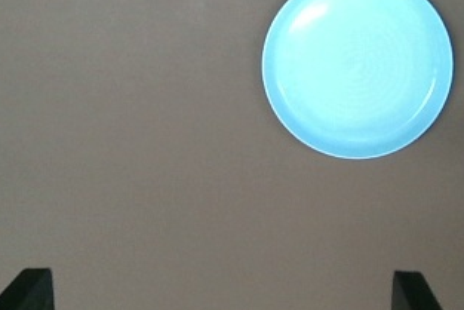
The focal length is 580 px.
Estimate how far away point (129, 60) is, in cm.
63.3
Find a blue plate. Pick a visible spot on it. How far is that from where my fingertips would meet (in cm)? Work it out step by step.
Where the fingertips would meet: at (222, 303), depth ≈ 16.4 cm
Blue plate: at (358, 49), depth ≈ 57.6 cm
Ahead = object depth - fingertip depth = 57.6 - 16.4 = 41.2 cm
Right of the fingertips ≈ 11.0 cm
Down from the fingertips ≈ -9.9 cm
Distance = √(ahead² + right² + down²) = √(41.2² + 11.0² + (-9.9)²) = 43.8 cm
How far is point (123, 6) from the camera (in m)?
0.627
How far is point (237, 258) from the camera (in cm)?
63.7
